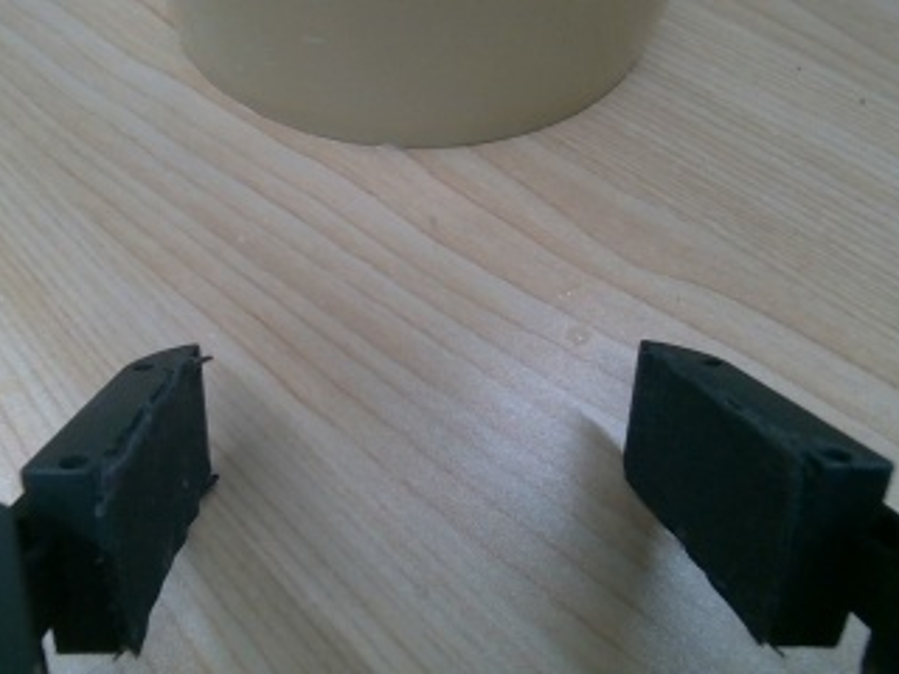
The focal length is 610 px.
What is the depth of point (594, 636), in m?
0.092
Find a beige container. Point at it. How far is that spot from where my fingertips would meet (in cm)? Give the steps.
Where the fingertips would meet: pixel (412, 372), depth ~ 11.2 cm
Beige container: pixel (420, 74), depth ~ 12.5 cm
Ahead = object depth - fingertip depth = 12.5 - 11.2 = 1.3 cm
Right of the fingertips ~ 0.3 cm
Down from the fingertips ~ -6.0 cm
Distance = sqrt(ahead**2 + right**2 + down**2) = sqrt(1.3**2 + 0.3**2 + (-6.0)**2) = 6.1 cm
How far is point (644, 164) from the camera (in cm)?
13.9
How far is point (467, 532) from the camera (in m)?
0.099
